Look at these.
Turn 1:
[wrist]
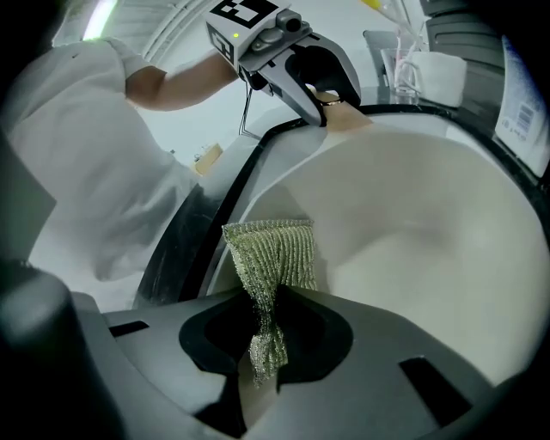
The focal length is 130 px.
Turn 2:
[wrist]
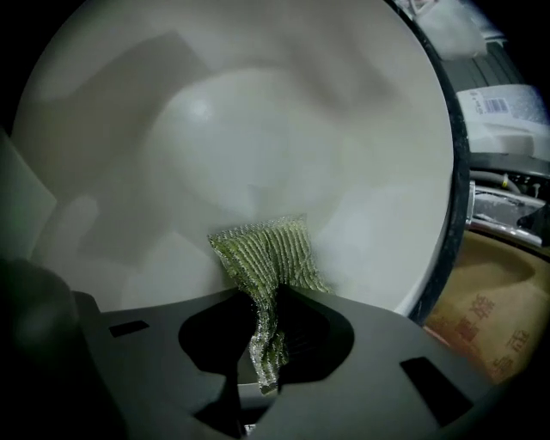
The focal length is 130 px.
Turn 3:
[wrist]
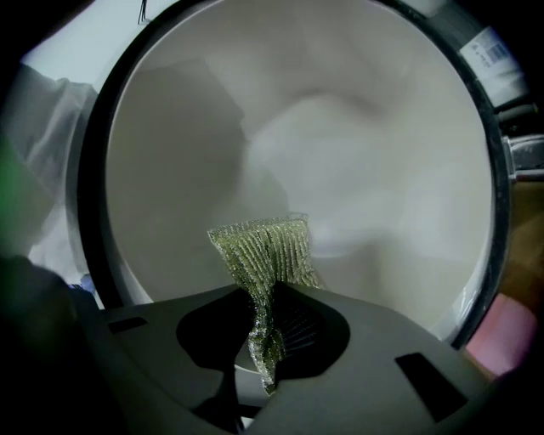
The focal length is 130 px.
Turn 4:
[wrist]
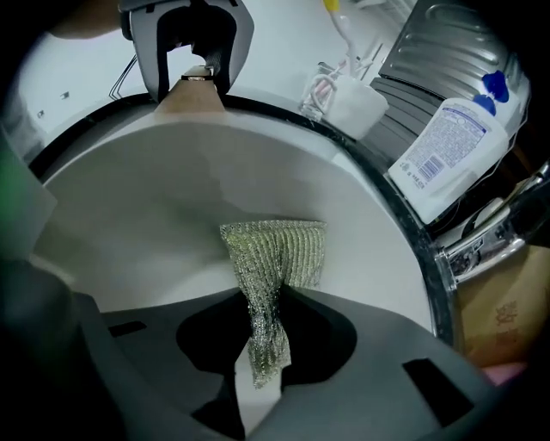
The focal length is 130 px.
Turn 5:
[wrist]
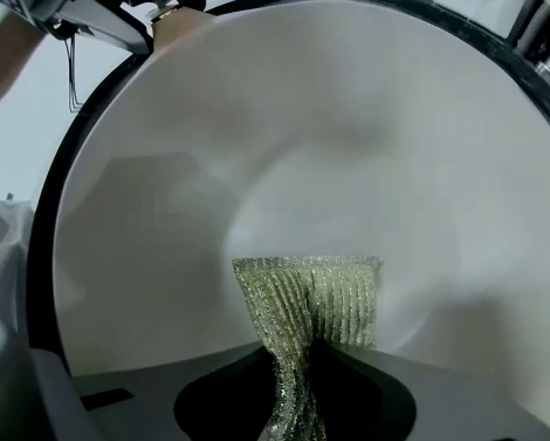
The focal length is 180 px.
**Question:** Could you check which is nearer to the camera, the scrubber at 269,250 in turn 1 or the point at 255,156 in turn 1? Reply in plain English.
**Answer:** It looks like the scrubber at 269,250 in turn 1 is nearer.

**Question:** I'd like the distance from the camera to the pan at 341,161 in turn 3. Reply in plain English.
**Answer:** Estimated at 11.1 cm.

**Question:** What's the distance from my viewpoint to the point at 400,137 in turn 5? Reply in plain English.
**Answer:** About 11.7 cm.

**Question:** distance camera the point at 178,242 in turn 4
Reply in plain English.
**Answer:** The camera is 9.4 cm from the point at 178,242 in turn 4.

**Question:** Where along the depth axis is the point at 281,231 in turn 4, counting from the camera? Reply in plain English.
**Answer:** It's about 11.1 cm away.

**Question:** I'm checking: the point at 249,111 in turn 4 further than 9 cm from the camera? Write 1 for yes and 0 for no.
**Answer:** 1

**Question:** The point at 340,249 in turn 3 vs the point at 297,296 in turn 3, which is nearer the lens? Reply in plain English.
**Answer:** The point at 297,296 in turn 3 is closest.

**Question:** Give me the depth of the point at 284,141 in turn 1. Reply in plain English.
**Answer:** It's 16.7 cm away.

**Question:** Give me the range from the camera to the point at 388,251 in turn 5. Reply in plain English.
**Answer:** About 10.7 cm from the camera.

